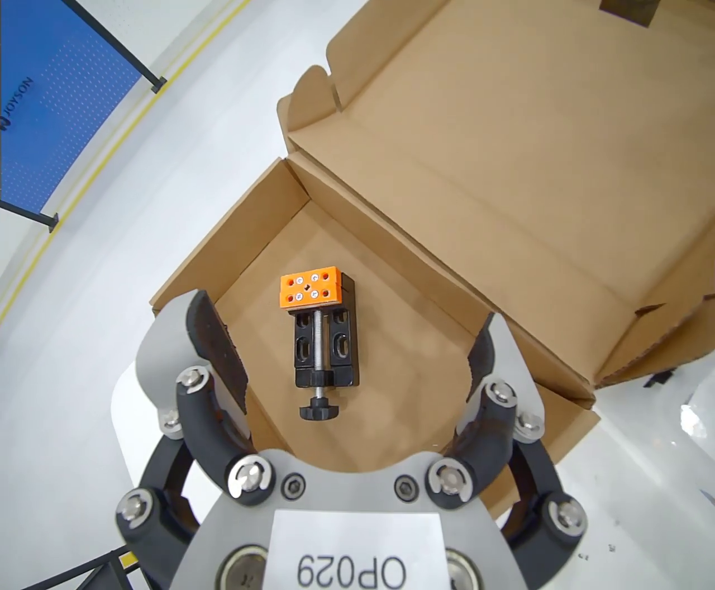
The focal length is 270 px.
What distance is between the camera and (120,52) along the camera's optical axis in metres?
1.727

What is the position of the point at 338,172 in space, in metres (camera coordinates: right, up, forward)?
(-0.005, 0.111, 0.231)

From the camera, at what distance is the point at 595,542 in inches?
6.56

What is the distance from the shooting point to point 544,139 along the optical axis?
0.194 m

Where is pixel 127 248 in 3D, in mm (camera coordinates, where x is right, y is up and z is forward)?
(-1337, 316, 1592)

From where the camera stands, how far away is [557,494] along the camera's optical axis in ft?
0.207

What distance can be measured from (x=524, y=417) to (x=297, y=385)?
8.00 inches

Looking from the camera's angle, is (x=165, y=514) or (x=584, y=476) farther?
(x=584, y=476)

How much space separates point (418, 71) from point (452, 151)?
3.98 inches

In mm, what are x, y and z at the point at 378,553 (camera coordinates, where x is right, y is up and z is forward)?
(7, -49, 48)

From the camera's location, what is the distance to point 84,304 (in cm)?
162.3

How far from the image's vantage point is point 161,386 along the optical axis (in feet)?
0.265

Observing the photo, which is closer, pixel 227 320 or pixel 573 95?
pixel 573 95

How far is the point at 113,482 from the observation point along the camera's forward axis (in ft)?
4.021

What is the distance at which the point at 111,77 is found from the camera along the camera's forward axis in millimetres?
1797

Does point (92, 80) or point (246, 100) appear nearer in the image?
point (246, 100)

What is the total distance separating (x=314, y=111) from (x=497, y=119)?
0.168 meters

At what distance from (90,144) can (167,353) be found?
9.826 feet

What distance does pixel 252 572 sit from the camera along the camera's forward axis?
1.94 inches

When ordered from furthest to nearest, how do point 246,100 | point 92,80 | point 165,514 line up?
point 92,80
point 246,100
point 165,514

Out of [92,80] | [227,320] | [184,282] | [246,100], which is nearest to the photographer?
[184,282]

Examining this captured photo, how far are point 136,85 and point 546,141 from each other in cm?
294.1

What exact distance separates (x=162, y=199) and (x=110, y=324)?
801 millimetres
